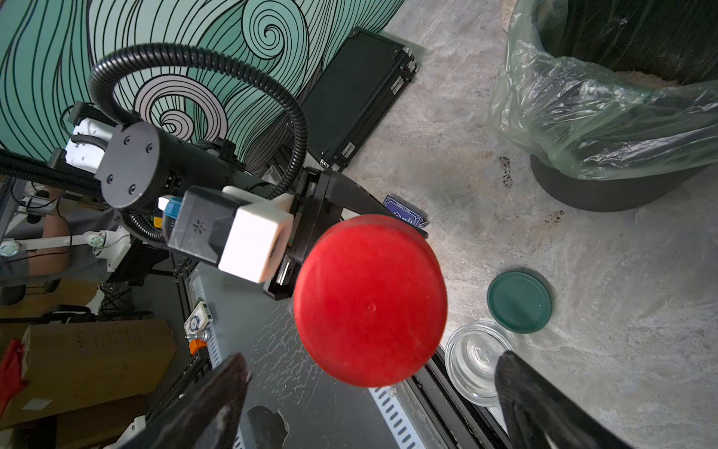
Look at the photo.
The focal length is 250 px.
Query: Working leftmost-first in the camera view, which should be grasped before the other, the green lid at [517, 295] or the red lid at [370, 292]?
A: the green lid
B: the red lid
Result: B
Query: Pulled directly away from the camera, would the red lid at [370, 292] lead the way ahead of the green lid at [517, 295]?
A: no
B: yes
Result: A
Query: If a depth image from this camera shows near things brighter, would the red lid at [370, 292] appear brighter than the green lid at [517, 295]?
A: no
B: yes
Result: B
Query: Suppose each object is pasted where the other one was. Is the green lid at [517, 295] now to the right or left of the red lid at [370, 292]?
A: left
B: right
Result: A
